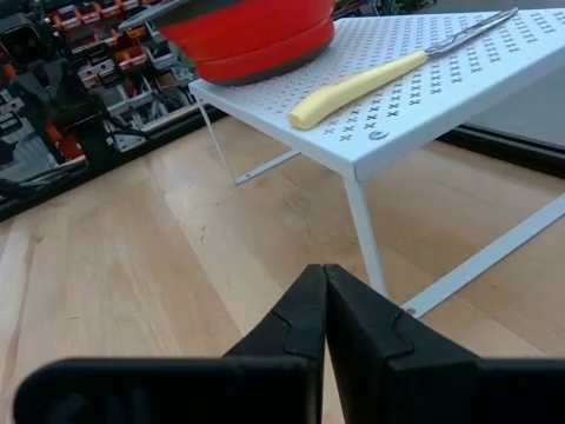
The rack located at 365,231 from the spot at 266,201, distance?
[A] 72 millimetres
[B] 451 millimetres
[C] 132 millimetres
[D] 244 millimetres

[D]

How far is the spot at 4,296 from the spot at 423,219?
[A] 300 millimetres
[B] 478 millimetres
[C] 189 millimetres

[B]

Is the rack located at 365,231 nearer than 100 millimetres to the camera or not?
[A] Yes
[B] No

[B]

